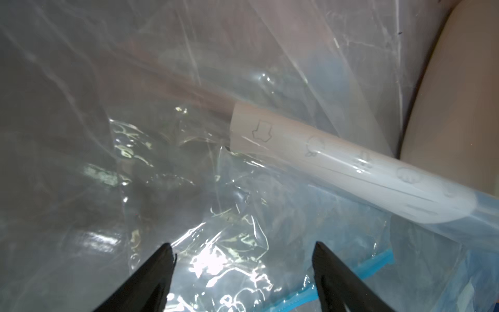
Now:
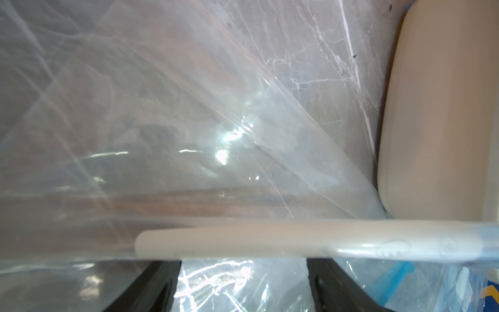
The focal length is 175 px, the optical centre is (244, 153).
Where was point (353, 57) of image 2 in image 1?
[398, 33]
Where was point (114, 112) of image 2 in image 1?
[216, 14]
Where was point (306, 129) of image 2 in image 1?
[347, 83]
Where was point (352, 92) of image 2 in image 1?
[392, 65]
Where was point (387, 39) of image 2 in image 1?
[431, 28]
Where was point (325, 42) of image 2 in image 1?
[377, 13]
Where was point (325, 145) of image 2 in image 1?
[360, 103]
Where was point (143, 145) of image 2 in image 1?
[229, 47]
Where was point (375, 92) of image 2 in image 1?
[412, 73]
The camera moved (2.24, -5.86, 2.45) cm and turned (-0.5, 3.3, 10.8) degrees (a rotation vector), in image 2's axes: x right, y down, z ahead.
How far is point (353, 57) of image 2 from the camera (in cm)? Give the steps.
In image 1: (398, 33)
Lens distortion: small, but non-square pixels can throw off triangulation
Estimated depth ≈ 15.7 cm
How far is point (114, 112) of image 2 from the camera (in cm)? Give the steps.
In image 1: (216, 14)
Lens distortion: small, but non-square pixels can throw off triangulation
Estimated depth ≈ 8.2 cm
